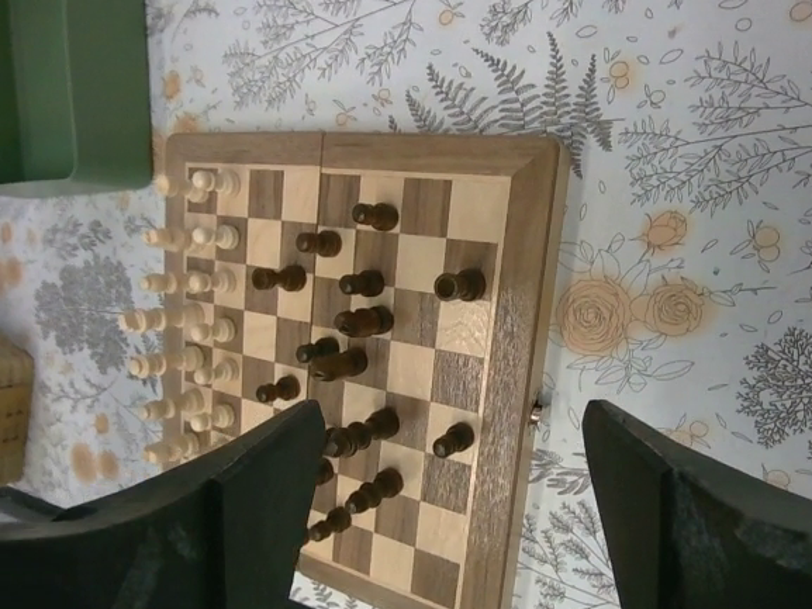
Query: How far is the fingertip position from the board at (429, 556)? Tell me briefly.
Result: The separation between the fingertips and the board at (429, 556) measures 20.8 cm.
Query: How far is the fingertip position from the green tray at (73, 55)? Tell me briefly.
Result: The separation between the fingertips and the green tray at (73, 55) measures 40.5 cm.
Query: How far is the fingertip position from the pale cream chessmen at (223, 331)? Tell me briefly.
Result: The separation between the fingertips and the pale cream chessmen at (223, 331) measures 27.0 cm.
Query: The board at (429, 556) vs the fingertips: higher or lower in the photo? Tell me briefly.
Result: The board at (429, 556) is lower in the photo.
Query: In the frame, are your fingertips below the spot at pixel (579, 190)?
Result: Yes.
